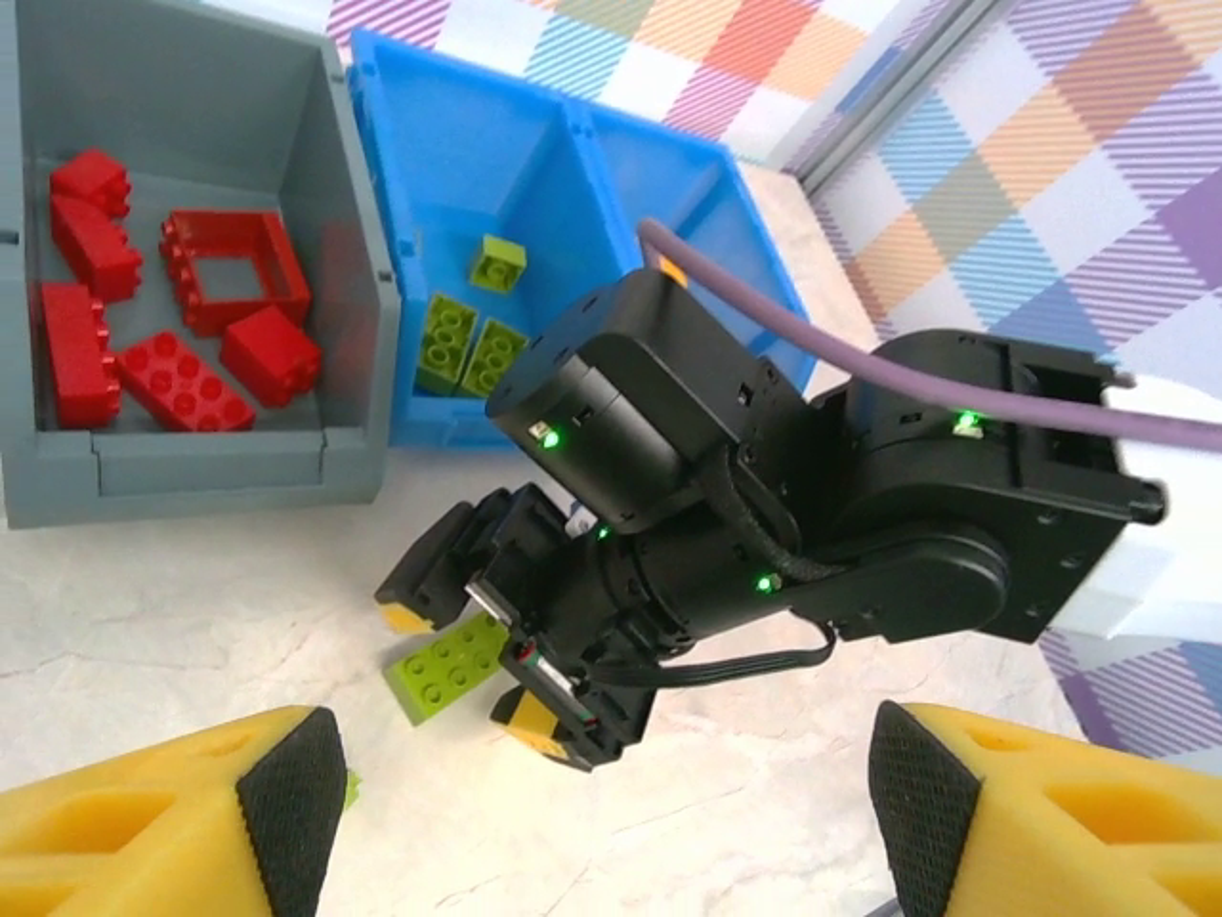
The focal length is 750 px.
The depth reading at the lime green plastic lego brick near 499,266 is 53.1 cm.
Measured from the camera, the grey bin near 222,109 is 42.3 cm away.
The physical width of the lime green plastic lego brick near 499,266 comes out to 3.3 cm.
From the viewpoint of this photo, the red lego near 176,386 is 37.3 cm away.
